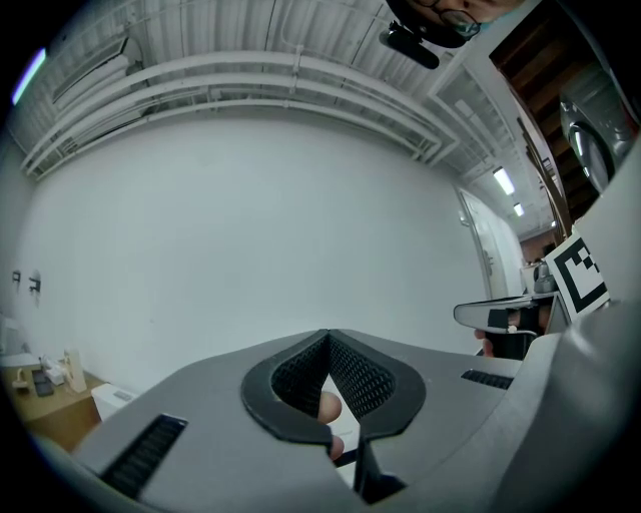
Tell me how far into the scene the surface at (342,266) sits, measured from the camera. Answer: ~72.1 cm.
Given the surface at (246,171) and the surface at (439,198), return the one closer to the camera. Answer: The surface at (246,171).
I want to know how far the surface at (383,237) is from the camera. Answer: ~85.3 cm.
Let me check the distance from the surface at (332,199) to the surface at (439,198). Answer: ~121.7 cm.
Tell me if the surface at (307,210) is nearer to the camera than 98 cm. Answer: Yep.
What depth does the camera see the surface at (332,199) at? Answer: ~83.1 cm.
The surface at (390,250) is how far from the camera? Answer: ~83.9 cm.
